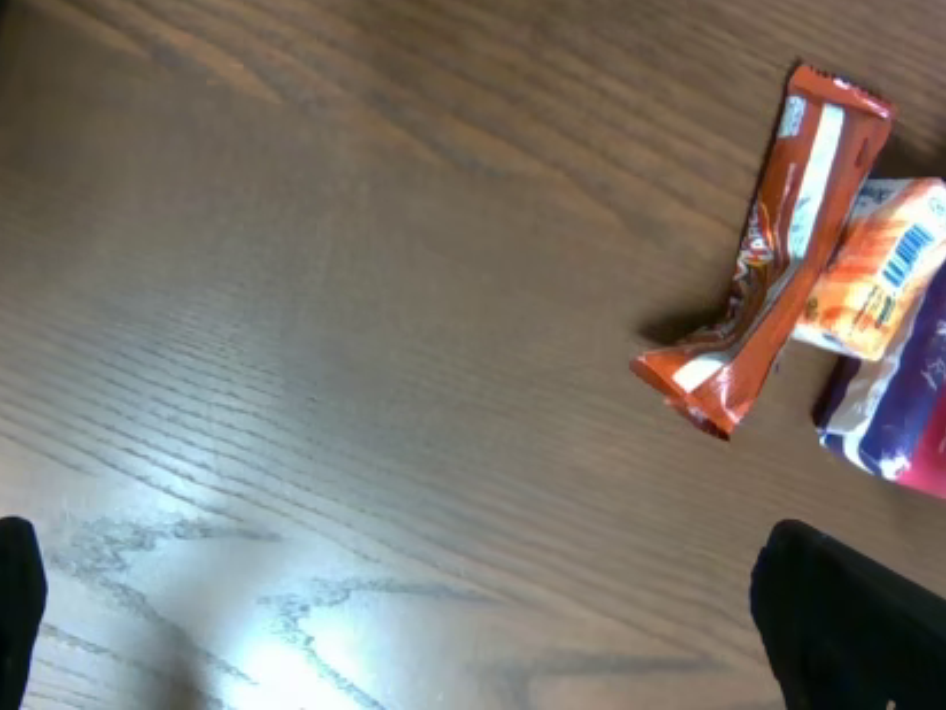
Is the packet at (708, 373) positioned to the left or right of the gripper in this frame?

Right.

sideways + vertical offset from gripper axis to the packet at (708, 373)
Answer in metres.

0.132 m right, then 0.095 m down.

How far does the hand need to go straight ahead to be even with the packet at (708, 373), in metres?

0.198 m forward.

